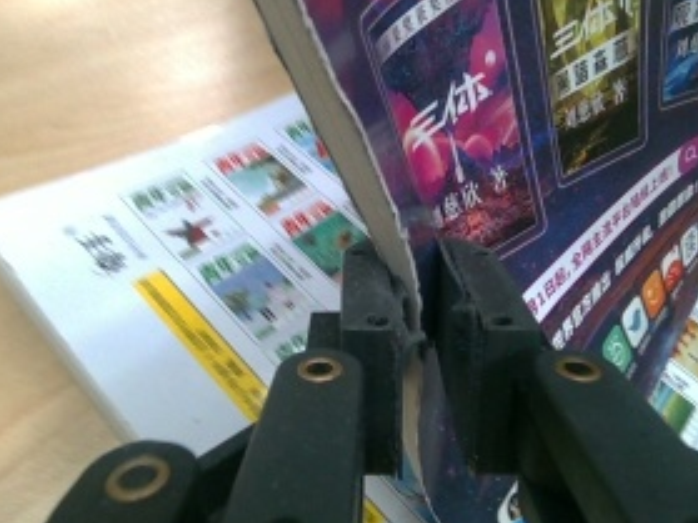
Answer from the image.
[INFO] the spot at (564, 141) distance from viewpoint: 5.5 in
[INFO] the spot at (333, 118) distance from viewpoint: 3.3 in
[INFO] the spot at (441, 294) distance from viewpoint: 3.8 in
[INFO] the spot at (78, 231) distance from viewpoint: 6.5 in
[INFO] the spot at (56, 454) distance from viewpoint: 5.9 in
[INFO] the spot at (399, 429) distance from viewpoint: 3.2 in
[INFO] sensor-to-spot at (556, 106) distance: 5.2 in
